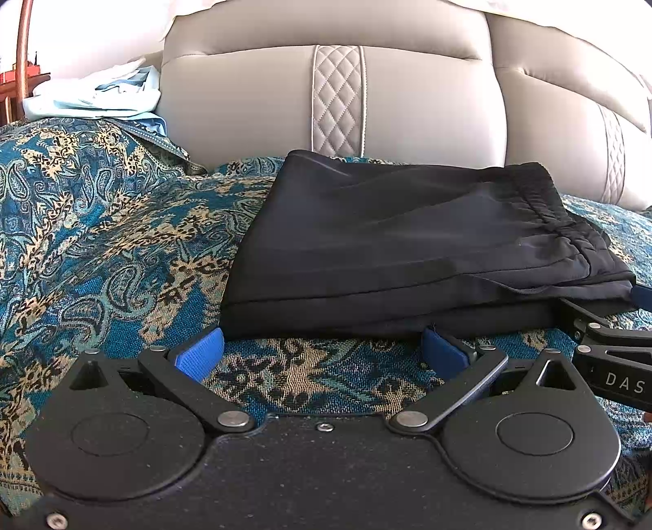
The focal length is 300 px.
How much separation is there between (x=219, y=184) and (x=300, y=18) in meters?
0.365

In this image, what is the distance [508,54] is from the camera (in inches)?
18.16

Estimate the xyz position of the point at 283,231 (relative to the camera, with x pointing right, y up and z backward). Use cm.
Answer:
(-2.8, 1.5, -20.0)

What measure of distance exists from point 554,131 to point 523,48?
8.13 inches

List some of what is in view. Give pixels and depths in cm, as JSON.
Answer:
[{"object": "grey headboard", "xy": [326, 102], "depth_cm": 45.3}, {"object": "patterned bedspread", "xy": [102, 245], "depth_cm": 24.9}, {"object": "pale clothes", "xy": [94, 98], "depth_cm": 36.4}, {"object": "black pants", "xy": [408, 245], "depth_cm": 18.2}]

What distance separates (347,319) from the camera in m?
0.147

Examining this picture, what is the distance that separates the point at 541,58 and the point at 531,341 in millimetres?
690

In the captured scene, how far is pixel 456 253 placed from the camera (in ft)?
0.548

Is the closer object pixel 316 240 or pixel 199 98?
pixel 316 240

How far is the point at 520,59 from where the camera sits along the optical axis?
1.497 feet

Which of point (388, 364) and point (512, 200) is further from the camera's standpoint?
point (512, 200)

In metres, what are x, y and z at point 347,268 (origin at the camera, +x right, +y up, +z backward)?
(0.012, -0.008, -0.165)

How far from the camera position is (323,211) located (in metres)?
0.229

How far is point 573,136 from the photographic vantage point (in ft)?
1.481

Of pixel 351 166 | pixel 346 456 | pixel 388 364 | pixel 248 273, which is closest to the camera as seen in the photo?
pixel 346 456

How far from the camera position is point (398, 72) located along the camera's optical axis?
1.461ft

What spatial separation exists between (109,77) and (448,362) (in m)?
0.838

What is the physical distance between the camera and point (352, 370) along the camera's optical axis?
0.139 metres
